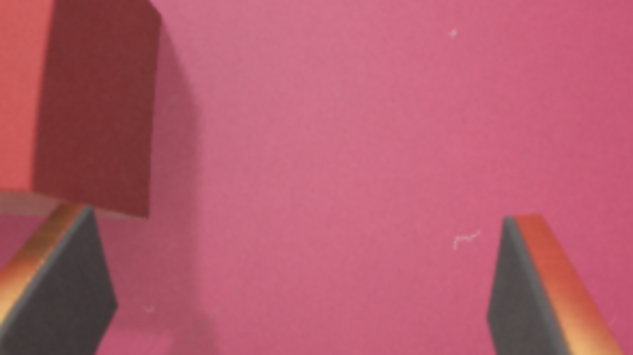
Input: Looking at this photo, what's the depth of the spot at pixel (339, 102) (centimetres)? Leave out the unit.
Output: 13.5
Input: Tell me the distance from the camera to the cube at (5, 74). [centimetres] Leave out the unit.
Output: 8.7
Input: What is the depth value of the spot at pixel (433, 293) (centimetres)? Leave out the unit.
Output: 12.7
